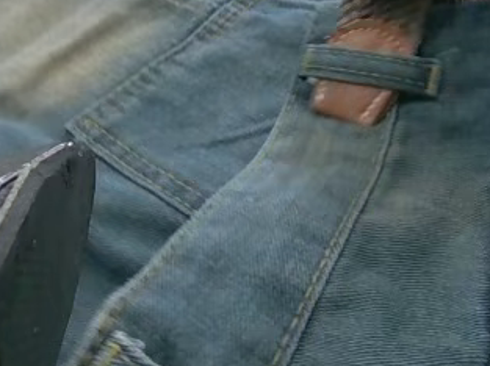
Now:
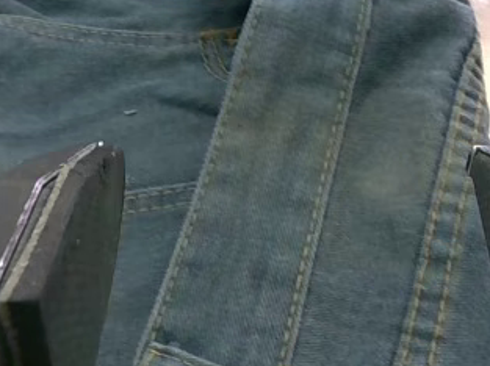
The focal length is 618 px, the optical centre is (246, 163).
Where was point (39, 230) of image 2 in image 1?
on the gripper
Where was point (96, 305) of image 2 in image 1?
on the gripper
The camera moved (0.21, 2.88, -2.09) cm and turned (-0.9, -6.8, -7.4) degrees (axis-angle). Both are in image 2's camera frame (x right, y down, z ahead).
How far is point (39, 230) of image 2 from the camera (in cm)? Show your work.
Same point in image 1: it moves with the camera, so can't triangulate
Depth by eye ~ 6.9 cm
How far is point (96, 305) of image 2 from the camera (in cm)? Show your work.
Same point in image 1: it moves with the camera, so can't triangulate
Depth by eye ~ 8.1 cm
